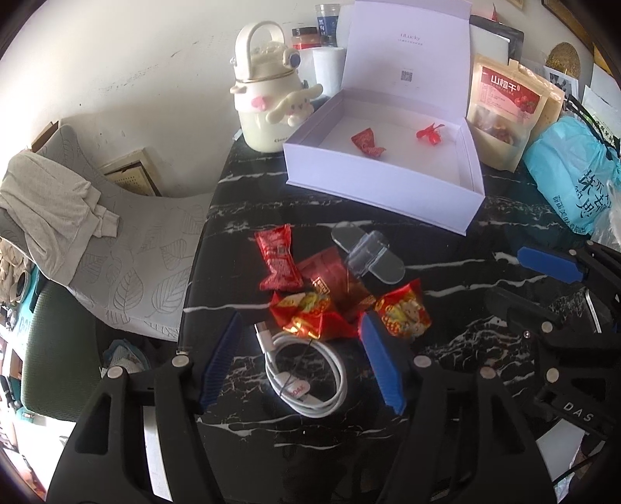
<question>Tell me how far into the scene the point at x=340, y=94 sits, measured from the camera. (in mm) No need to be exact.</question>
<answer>Approximately 336 millimeters</answer>
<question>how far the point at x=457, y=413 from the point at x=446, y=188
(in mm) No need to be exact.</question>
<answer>Approximately 195 millimeters</answer>
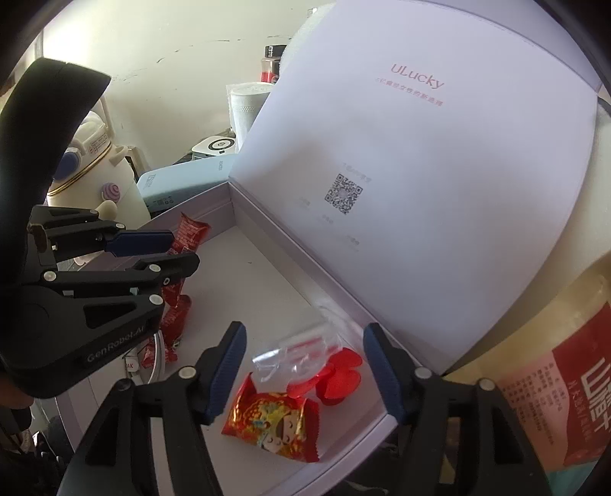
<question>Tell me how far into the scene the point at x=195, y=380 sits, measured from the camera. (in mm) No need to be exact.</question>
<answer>Approximately 69 millimeters</answer>
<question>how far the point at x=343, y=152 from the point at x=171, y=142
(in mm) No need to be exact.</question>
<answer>Approximately 565 millimeters</answer>
